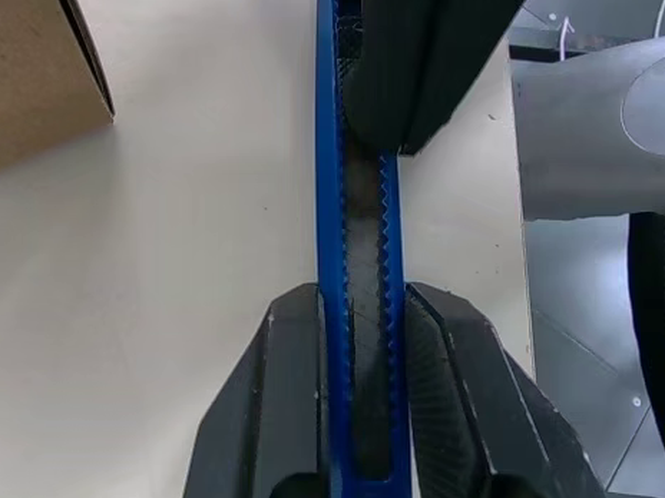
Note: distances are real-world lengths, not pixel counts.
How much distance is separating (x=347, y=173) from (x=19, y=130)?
0.061 meters

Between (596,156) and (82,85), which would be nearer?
(82,85)

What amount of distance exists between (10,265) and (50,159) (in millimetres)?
24

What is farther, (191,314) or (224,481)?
(191,314)

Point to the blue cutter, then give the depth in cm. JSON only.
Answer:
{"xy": [360, 206], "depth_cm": 10.3}

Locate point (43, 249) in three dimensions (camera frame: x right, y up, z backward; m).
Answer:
(-0.059, 0.000, -0.114)

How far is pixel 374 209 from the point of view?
0.340 ft

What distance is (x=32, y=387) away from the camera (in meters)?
0.107

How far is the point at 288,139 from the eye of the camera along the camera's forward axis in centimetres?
12.5

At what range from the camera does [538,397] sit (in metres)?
0.067

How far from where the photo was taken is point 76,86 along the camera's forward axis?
0.329 feet

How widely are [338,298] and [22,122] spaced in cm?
6.5

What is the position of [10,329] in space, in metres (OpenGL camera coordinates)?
(-0.064, -0.016, -0.110)

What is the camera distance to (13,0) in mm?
73

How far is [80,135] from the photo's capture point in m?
0.119

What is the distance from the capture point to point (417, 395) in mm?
82

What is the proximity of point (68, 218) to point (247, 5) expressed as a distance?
6.6cm

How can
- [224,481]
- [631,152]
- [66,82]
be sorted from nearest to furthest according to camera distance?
[224,481]
[66,82]
[631,152]
